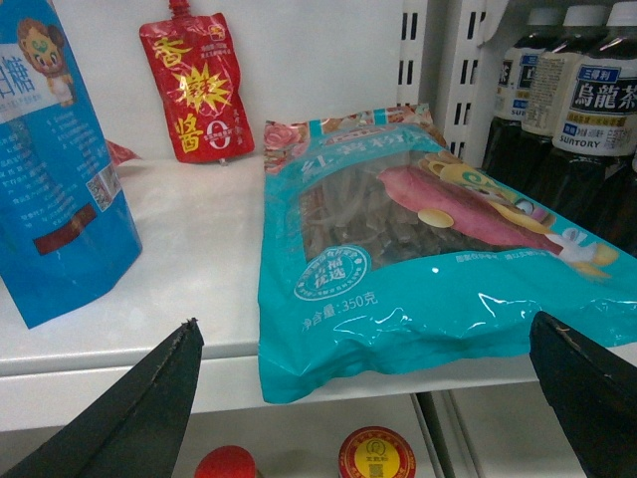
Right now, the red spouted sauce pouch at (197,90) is 41.7 cm from the gripper tips.
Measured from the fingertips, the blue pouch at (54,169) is 20.7 cm away.
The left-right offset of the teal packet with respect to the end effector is 3.7 cm to the right.
